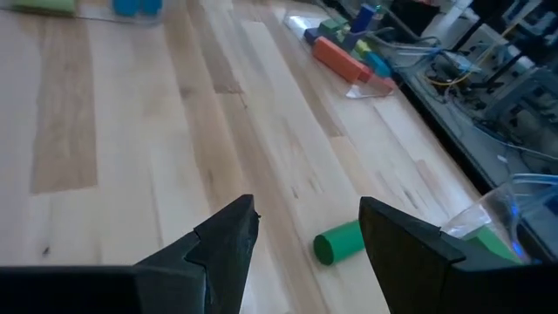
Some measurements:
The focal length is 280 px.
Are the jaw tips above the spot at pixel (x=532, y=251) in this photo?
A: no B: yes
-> B
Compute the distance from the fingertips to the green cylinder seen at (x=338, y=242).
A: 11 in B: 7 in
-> B
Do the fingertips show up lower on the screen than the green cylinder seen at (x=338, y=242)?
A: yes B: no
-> B
